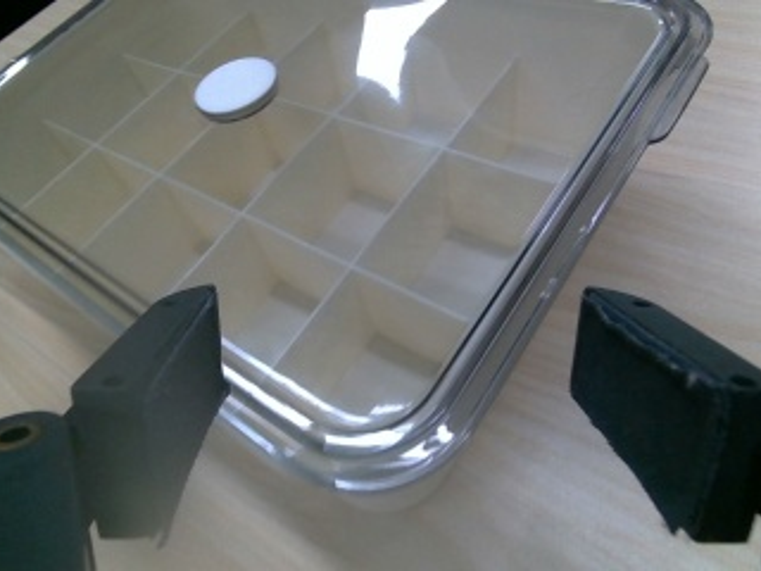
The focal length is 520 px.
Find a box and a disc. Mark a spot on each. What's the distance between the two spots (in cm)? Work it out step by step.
Box: at (372, 310), depth ≈ 19.6 cm
Disc: at (234, 86), depth ≈ 20.4 cm
Difference in the image plane ≈ 10.4 cm
Depth difference = 20.4 - 19.6 = 0.8 cm
Distance = √(difference in the image plane² + depth difference²) = √(10.4² + 0.8²) = 10.4 cm
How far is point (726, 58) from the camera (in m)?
0.26
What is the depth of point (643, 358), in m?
0.08
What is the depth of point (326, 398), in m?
0.20
